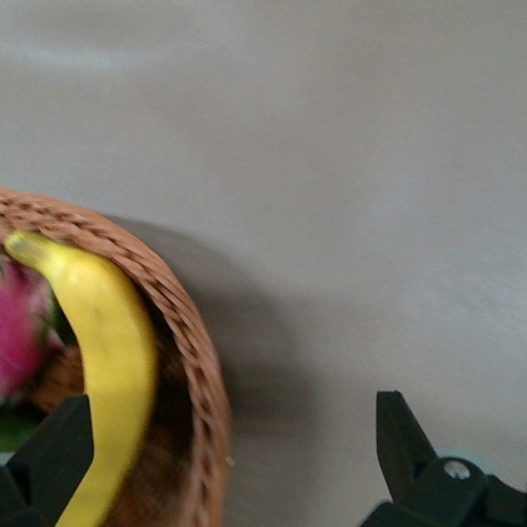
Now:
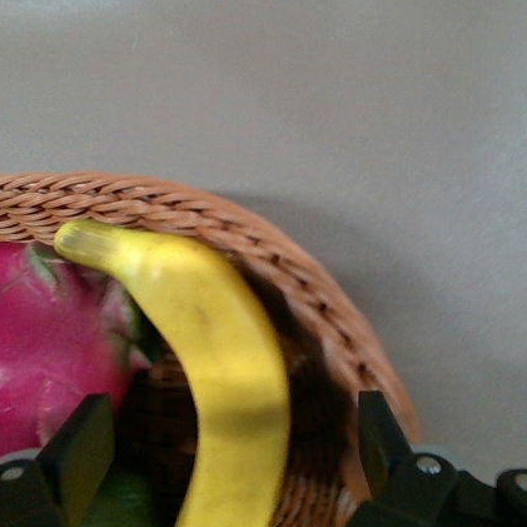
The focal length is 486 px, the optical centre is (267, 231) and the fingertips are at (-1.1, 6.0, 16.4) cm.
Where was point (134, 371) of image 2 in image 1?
[50, 347]
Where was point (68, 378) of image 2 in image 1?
out of view
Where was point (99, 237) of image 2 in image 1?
[38, 246]
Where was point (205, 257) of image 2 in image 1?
[111, 275]
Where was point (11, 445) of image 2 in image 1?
out of view
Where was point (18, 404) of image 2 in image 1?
out of view
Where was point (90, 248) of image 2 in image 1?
[30, 253]
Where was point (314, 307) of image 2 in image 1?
[177, 323]
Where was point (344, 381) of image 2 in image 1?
[187, 378]
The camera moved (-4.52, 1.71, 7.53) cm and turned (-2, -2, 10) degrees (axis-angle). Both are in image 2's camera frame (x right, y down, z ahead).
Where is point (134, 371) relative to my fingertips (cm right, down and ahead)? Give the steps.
Match in image 1: (50, 347)
Lens distortion: small
Corrected for the turn = (50, 347) rotated by (2, 2, -10) degrees = (93, 361)
Disparity in x = 93 - 134 = -41 px
Pixels from centre = 93 - 267 = -174 px
Depth = (focal length * move right - pixels from centre * move ahead) / disparity = (486 * (-4.52) - (-174) * 7.53) / (-41) = (-2196.72 - (-1310.22)) / (-41) = -886.5 / (-41) = 21.6 cm
Right of the camera = (x - centre x) * depth / focal length = (134 - 267) * 21.6 / 486 = -5.9 cm
Down from the camera = (y - centre y) * depth / focal length = (371 - 231) * 21.6 / 486 = 6.2 cm
From the fingertips = (right, down, depth) - fingertips = (-5.9, 6.2, 21.6) - (-1.1, 6.0, 16.4) = (-4.8, 0.2, 5.2) cm
If I closed now, would that point be between the fingertips? no
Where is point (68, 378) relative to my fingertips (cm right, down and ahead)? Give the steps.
Match in image 1: out of view, so can't triangulate
Estimated depth: about 17.4 cm
Right of the camera = (x - centre x) * depth / focal length = (68 - 267) * 17.4 / 486 = -7.1 cm
Down from the camera = (y - centre y) * depth / focal length = (378 - 231) * 17.4 / 486 = 5.3 cm
From the fingertips = (right, down, depth) - fingertips = (-7.1, 5.3, 17.4) - (-1.1, 6.0, 16.4) = (-6.0, -0.7, 1.0) cm
If I closed now, would that point be between the fingertips? no
